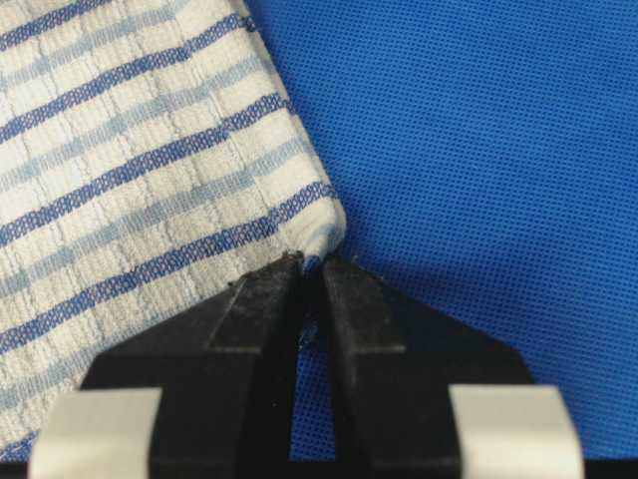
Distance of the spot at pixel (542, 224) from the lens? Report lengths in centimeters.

16.5

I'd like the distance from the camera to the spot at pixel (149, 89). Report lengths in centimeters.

17.6

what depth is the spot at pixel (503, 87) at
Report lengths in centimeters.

17.2

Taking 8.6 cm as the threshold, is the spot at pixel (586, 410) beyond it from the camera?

yes

